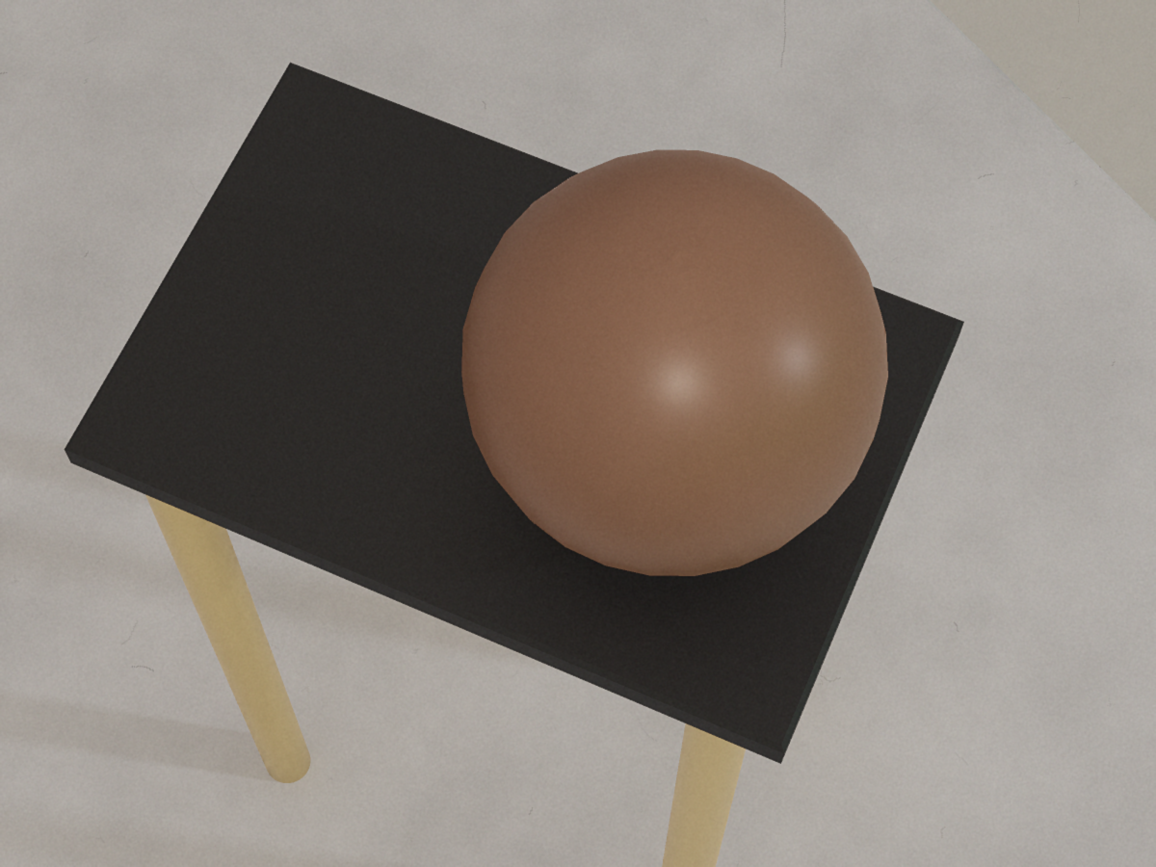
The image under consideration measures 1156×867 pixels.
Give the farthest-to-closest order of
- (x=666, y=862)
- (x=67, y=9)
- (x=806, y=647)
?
(x=67, y=9), (x=666, y=862), (x=806, y=647)

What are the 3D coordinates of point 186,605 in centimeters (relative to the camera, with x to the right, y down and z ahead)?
(-10.2, 4.5, 59.1)

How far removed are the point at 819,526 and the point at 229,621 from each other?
5.44 inches

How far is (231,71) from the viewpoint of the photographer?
65.7 centimetres

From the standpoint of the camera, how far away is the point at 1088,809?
57.0cm

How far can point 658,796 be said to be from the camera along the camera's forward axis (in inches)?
22.46

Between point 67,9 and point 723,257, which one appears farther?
point 67,9

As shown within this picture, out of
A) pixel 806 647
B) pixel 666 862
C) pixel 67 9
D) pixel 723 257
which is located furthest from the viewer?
pixel 67 9

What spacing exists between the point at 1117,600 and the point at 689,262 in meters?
0.30

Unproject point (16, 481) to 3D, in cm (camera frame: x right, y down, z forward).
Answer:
(-14.9, 1.3, 60.5)

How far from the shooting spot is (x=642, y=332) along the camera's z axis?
12.77 inches

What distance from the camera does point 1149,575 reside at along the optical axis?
0.59 metres

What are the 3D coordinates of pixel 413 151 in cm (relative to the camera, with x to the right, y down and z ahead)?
(-3.0, -5.1, 41.1)

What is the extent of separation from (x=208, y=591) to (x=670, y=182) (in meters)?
0.15

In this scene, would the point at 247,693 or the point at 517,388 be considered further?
the point at 247,693

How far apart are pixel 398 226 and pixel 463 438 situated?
0.142ft

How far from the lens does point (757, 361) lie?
12.81 inches

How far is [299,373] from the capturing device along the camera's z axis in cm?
39.3

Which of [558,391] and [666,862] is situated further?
[666,862]

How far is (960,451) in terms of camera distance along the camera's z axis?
60.9 cm

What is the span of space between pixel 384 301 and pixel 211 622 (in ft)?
0.32

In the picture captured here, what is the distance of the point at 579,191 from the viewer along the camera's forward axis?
13.43 inches

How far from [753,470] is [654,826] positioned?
255 mm
